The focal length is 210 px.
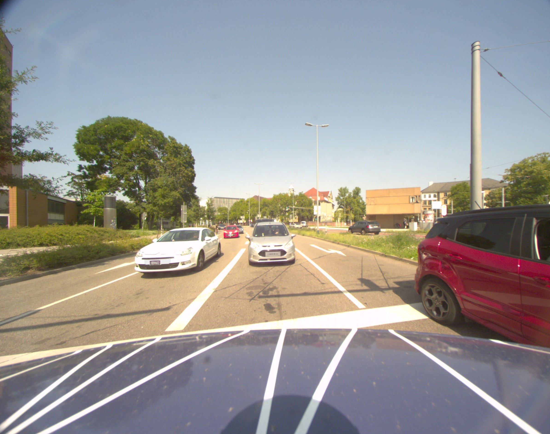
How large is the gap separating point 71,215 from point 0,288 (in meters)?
33.6

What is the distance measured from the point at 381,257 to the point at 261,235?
16.9ft

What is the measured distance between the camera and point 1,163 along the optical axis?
21.8ft

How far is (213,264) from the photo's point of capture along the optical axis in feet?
28.6

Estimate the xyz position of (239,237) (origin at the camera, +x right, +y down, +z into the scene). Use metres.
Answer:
(-4.12, 2.47, 24.73)

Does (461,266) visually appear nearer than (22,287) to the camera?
Yes

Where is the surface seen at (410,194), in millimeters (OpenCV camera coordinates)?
(24507, -4027, 36517)

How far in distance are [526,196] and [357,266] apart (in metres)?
84.7

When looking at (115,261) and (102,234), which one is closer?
(115,261)

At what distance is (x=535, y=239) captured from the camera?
79.3 inches

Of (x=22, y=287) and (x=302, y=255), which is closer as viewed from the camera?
(x=22, y=287)

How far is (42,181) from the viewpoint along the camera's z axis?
7.67 meters

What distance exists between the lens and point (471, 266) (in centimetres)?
235

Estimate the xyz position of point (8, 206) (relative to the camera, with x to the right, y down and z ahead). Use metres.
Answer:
(-28.10, -1.10, 23.49)

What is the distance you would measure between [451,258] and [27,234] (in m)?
22.9

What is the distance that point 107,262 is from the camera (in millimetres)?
10039

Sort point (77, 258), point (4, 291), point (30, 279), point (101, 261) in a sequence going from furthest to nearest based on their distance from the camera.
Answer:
point (101, 261), point (77, 258), point (30, 279), point (4, 291)

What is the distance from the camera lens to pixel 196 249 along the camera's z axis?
22.9 ft

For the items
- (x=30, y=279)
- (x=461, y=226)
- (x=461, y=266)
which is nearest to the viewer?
(x=461, y=266)

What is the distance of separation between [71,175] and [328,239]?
72169mm

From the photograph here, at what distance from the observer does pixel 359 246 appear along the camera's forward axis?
11138 millimetres

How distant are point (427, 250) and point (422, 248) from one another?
111 millimetres

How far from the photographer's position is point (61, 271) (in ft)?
26.6
